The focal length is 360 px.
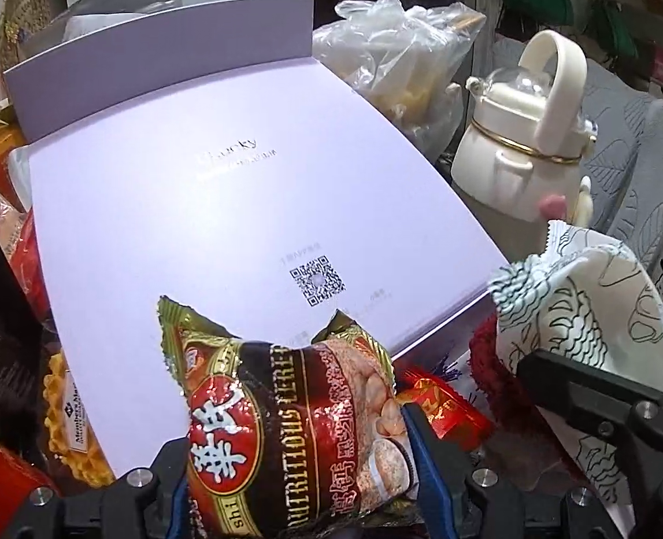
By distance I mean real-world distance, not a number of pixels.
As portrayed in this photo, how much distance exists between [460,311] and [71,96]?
0.260 metres

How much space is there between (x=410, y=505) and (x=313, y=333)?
0.077 metres

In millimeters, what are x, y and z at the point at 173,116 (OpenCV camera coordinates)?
(-92, -95, 184)

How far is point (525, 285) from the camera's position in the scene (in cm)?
9.8

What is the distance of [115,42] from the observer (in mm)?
157

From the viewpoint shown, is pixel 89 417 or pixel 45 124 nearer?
pixel 89 417

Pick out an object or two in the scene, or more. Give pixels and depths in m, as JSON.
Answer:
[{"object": "open lilac box", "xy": [206, 196], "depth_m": 0.160}, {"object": "red-and-brown cereal packet", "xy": [293, 434], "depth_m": 0.072}]

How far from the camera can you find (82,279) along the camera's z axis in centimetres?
12.7

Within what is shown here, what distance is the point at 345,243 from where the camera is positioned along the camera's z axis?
166mm

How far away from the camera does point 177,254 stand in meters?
0.143

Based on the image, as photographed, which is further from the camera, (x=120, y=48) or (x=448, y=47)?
(x=448, y=47)

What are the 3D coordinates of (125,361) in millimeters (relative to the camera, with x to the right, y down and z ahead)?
(-79, 33, 117)

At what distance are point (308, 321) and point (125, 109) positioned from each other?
0.581ft

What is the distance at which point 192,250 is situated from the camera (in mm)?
146

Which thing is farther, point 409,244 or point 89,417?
point 409,244

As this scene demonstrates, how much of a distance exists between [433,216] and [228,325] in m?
0.123

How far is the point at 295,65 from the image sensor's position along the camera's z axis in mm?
236

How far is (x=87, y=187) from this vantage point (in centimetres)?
14.9
